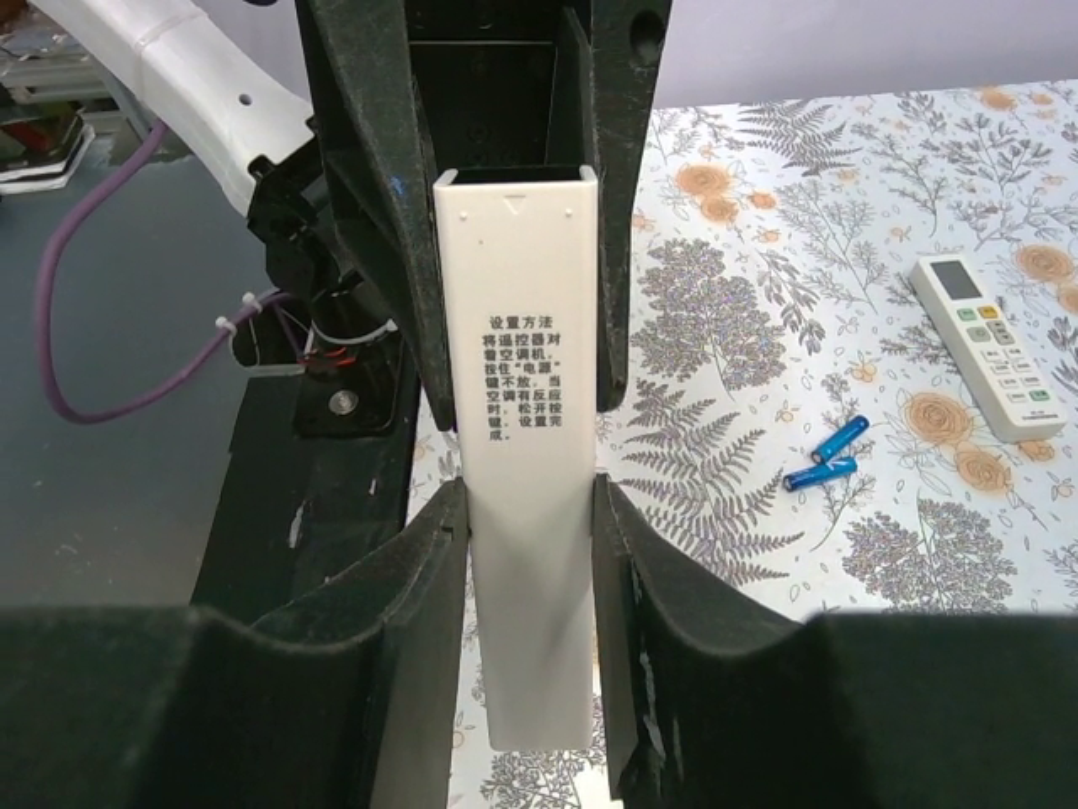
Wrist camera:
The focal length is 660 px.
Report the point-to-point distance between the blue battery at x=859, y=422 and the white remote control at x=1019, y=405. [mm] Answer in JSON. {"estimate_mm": 93}
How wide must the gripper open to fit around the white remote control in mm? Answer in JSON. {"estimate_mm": 38}
